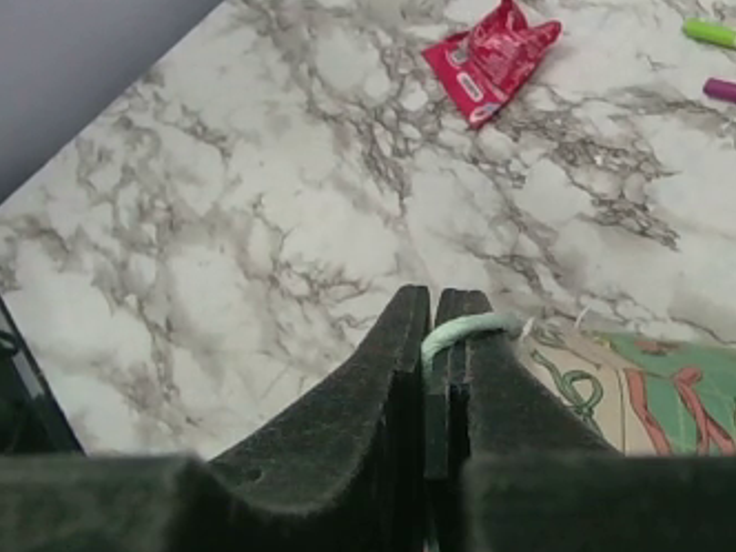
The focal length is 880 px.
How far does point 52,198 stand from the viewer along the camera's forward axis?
2.748 ft

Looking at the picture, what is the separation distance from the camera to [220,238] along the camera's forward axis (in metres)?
0.71

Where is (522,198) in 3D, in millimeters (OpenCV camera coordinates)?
(107, -54, 594)

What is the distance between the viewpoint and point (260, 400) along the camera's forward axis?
0.62 metres

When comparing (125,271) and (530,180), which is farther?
(125,271)

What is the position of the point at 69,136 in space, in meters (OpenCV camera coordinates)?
(-0.298, -0.142, 0.910)

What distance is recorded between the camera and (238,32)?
0.84 meters

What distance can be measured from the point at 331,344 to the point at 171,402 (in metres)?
0.13

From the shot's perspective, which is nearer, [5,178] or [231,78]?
[231,78]

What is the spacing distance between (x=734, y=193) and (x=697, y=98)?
0.08 m

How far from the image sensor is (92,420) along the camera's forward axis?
0.68 meters

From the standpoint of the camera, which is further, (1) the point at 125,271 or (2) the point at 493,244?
(1) the point at 125,271

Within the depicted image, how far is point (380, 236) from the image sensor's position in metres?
0.64

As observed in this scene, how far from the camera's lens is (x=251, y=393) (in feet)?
2.05

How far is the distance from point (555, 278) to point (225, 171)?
319mm

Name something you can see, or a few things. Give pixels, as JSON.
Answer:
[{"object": "pale string handle", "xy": [462, 322]}]

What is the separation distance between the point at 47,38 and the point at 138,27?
0.278ft

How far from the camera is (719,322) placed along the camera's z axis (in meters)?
0.49
